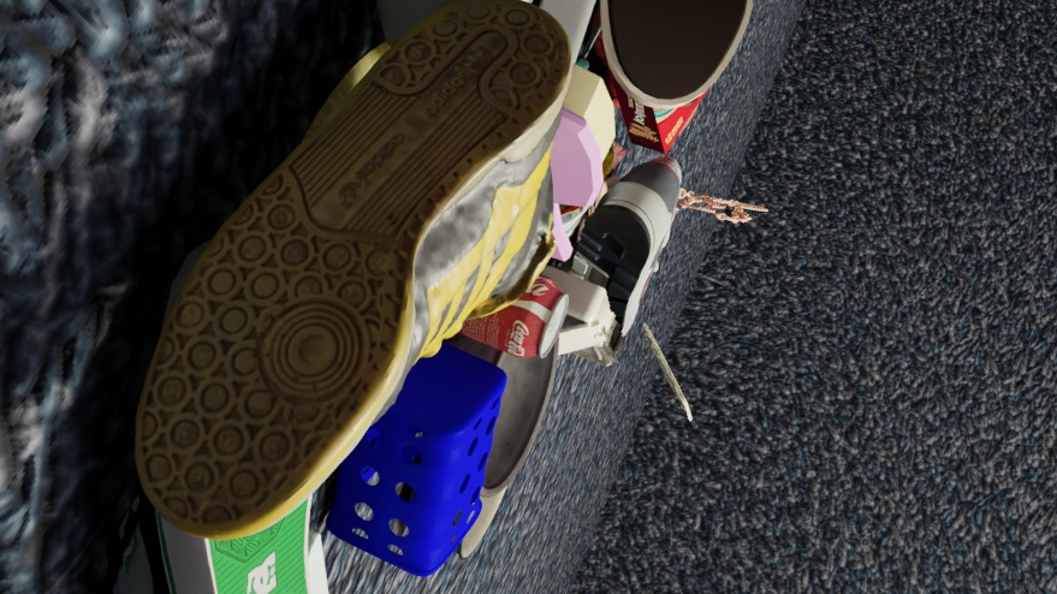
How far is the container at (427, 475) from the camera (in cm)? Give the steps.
Opposite edges: (474, 355), (374, 556)
Actual size parallel to the image plane ≈ 14.3 cm
Size in the image = sqrt((474 - 374)^2 + (556 - 355)^2) = 225 px
Focal length ≈ 1100 px
Distance = focal length * actual size / size in the image = 1100 * 14.3 / 225 = 69.9 cm
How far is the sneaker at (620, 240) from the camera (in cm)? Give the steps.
Opposite edges: (681, 174), (609, 345)
Actual size parallel to the image plane ≈ 17.1 cm
Size in the image = sqrt((681 - 609)^2 + (345 - 174)^2) = 186 px
Distance = focal length * actual size / size in the image = 1100 * 17.1 / 186 = 101.1 cm
